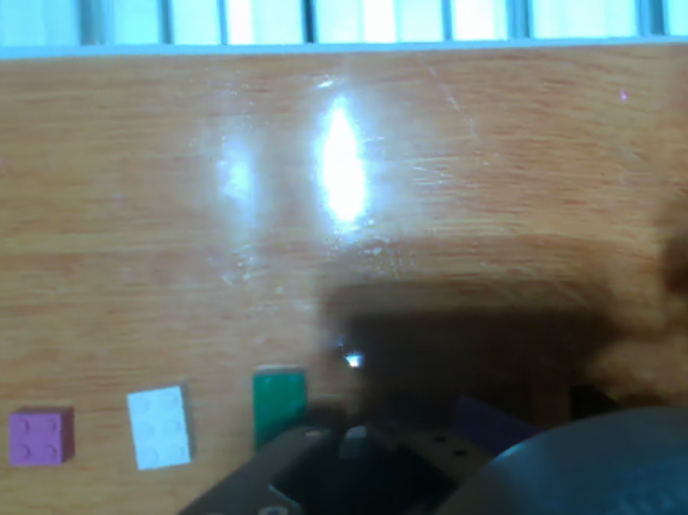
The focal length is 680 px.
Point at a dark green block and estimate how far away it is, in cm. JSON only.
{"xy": [277, 384], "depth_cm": 21.5}
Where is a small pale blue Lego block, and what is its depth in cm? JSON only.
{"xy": [156, 407], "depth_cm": 21.1}
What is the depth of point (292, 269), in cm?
22.3
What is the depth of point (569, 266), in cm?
22.6
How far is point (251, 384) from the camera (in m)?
0.222
